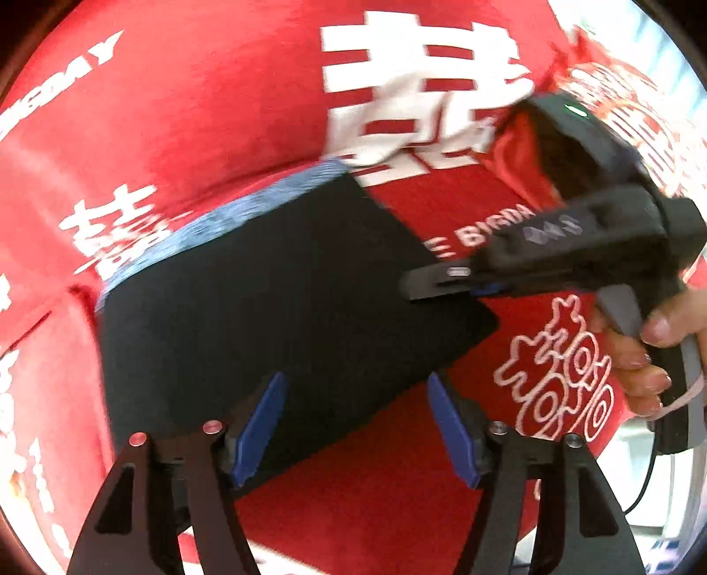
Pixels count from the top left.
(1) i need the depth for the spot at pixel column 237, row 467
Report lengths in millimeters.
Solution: 61 millimeters.
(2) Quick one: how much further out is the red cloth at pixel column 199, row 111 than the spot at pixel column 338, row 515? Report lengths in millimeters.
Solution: 26 millimeters.
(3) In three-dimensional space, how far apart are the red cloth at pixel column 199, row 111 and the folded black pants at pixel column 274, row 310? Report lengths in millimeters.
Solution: 222 millimeters.
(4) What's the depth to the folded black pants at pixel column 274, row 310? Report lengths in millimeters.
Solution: 167 millimeters.
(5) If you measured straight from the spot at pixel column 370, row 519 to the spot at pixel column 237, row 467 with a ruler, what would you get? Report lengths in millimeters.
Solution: 167 millimeters.
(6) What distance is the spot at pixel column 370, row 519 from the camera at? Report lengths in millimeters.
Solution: 164 millimeters.
